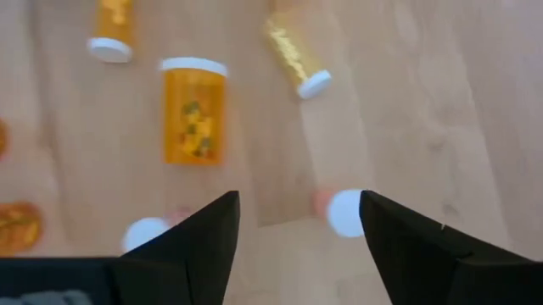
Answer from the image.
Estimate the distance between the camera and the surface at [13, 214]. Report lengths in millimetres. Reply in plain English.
The depth is 186 mm.

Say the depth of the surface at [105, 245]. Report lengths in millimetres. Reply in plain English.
Estimated at 201 mm.

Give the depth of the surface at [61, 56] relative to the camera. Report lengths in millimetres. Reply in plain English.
212 mm.

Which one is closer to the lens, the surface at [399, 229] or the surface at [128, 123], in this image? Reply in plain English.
Should be the surface at [399, 229].

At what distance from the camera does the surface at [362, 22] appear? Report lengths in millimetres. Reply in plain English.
I'd estimate 223 mm.

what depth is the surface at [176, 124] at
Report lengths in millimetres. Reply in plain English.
Looks like 185 mm.

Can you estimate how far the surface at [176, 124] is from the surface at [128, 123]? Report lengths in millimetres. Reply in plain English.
Just about 51 mm.

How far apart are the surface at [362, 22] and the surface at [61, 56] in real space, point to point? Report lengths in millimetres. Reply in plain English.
It's about 240 mm.

